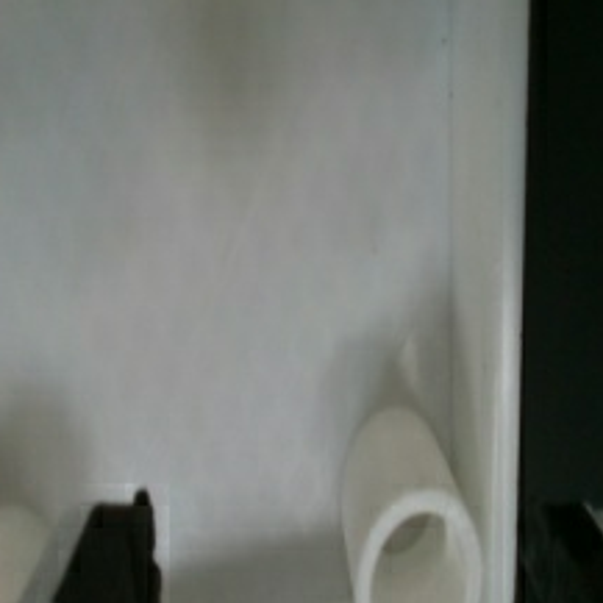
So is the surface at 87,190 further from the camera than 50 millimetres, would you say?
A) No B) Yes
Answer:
B)
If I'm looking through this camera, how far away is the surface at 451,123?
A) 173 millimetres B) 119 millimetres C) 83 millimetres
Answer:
B)
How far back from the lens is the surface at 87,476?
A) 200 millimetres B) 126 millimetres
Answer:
B)
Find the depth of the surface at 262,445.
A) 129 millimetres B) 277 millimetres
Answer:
A)
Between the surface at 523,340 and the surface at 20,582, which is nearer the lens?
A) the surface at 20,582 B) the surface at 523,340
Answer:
A)
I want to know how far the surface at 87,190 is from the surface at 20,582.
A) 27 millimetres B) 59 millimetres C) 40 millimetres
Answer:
B)
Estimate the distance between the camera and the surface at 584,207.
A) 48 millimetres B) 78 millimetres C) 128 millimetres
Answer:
C)
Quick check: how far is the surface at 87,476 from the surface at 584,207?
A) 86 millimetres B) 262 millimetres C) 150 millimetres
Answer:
C)
